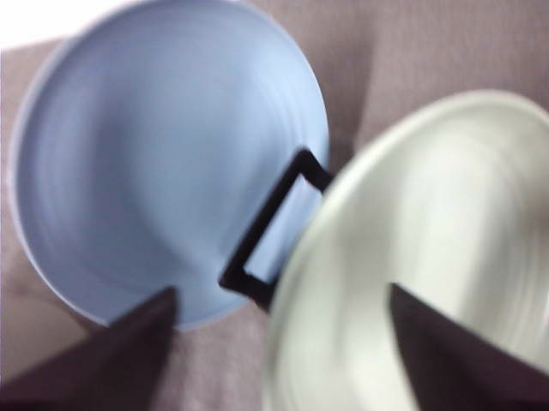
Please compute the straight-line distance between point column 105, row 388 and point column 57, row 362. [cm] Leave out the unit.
1.8
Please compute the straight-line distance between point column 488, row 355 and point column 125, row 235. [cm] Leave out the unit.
20.4
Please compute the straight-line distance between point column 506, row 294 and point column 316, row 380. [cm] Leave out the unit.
11.9
